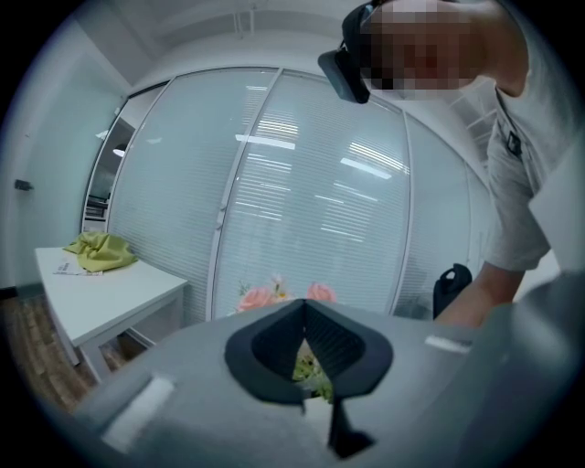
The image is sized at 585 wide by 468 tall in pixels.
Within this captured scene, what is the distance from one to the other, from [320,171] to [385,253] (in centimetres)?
63.8

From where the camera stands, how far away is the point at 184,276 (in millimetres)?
623

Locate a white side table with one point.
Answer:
(110, 301)

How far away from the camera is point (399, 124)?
2.670 ft

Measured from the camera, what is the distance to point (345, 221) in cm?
74.7

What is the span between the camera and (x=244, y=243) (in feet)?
2.260

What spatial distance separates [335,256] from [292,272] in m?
0.251

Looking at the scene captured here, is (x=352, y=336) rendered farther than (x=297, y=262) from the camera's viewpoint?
No

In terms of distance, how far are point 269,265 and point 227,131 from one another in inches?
33.19

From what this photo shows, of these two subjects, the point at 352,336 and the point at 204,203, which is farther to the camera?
the point at 204,203

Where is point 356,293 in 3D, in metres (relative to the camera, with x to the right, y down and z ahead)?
(0.364, 0.359, 0.749)

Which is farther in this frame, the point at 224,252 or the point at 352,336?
the point at 224,252

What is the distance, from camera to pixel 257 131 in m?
0.701

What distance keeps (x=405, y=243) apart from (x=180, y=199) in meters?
1.418

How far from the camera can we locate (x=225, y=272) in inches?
26.50

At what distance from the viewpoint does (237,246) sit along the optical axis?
684 millimetres

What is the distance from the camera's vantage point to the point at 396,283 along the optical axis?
2.546 feet

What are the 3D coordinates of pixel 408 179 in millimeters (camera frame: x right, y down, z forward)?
(809, -395, 797)

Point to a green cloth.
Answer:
[100, 249]

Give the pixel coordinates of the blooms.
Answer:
(277, 294)
